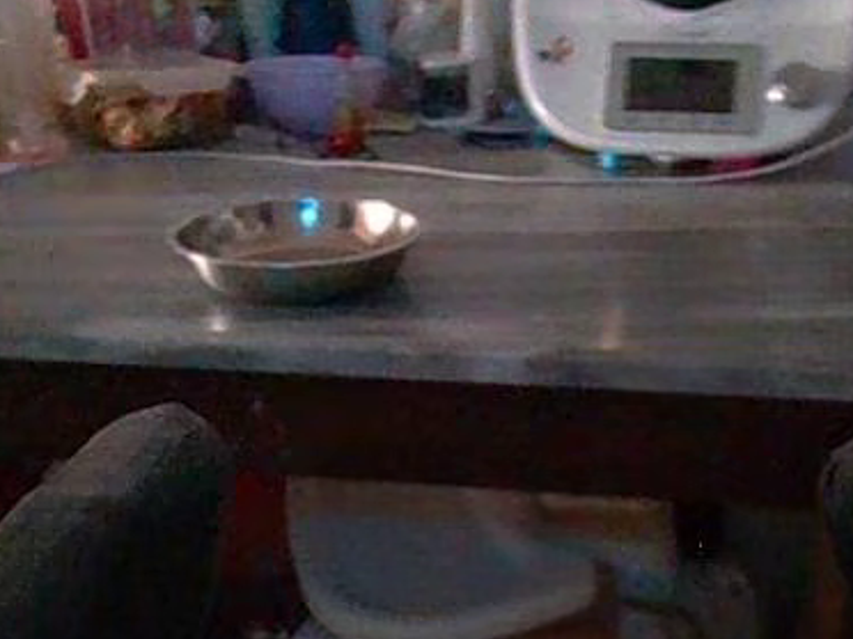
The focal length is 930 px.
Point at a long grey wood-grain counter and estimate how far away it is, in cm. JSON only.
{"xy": [640, 294], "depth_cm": 48.8}
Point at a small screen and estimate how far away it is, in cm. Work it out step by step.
Location: (682, 85)
Edges: (627, 84), (735, 88)
Apparent size = sqrt((735 - 627)^2 + (88 - 84)^2) = 108 px
Physical size ≈ 8.4 cm
Distance = focal length * physical size / apparent size = 930 * 8.4 / 108 = 72.3 cm
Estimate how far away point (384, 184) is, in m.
0.735
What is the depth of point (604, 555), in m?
0.872
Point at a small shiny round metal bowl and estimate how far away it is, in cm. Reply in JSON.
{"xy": [294, 243], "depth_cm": 54.3}
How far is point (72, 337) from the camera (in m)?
0.447
